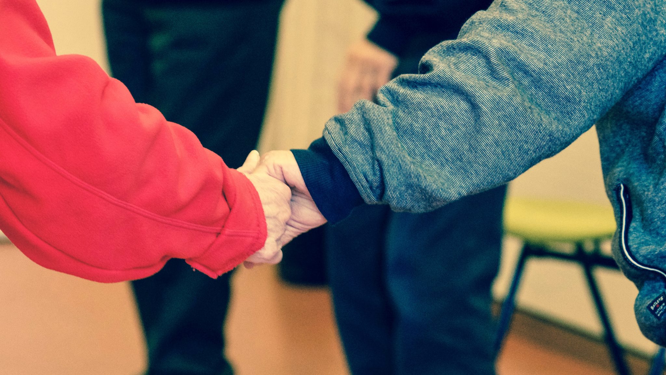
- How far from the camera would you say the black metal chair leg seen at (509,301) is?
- 2.37 meters.
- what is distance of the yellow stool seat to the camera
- 2.25 meters.
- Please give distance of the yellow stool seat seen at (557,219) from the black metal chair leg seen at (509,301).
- 0.33 meters.
